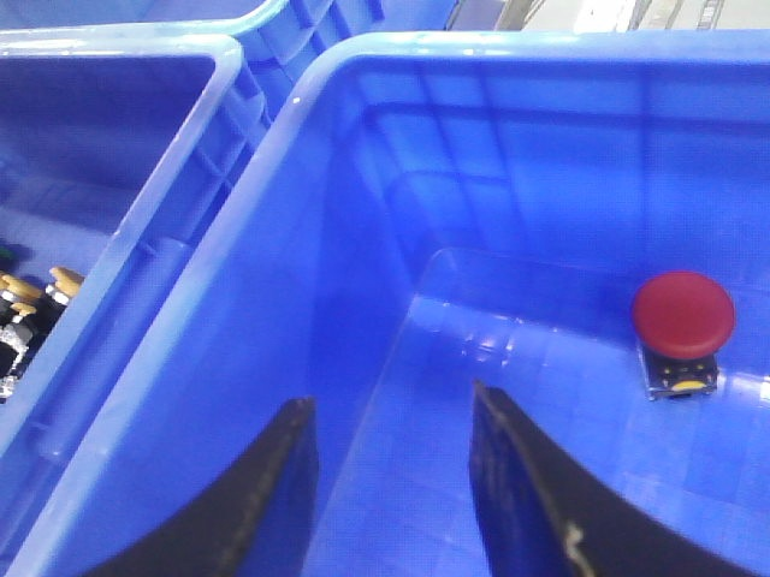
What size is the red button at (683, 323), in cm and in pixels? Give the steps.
True size ≈ 3.6 cm
Endpoints: (683, 272), (683, 358)
Apparent size = 358 - 272 = 86 px
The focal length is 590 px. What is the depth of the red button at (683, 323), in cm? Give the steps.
Distance from the camera = focal length · true size / apparent size = 590 · 3.6 / 86 = 24.7 cm
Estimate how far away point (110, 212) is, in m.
0.527
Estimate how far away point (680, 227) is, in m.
0.282
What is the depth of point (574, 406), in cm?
31.5
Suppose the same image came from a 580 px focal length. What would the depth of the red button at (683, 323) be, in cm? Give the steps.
Distance from the camera = focal length · true size / apparent size = 580 · 3.6 / 86 = 24.3 cm
